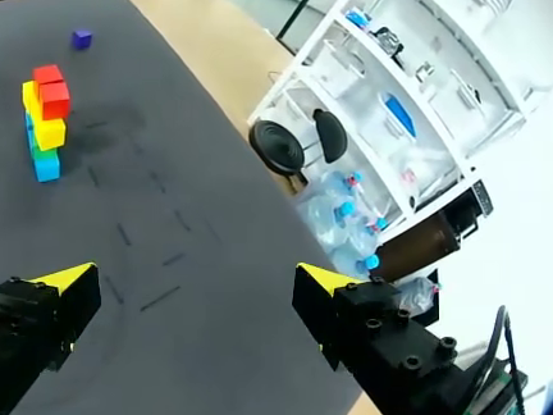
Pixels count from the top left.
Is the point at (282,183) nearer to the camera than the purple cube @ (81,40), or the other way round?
the purple cube @ (81,40)
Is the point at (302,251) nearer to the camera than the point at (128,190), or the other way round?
the point at (128,190)
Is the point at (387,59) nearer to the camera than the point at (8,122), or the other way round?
the point at (8,122)
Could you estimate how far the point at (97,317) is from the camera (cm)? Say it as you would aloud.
twenty-three centimetres
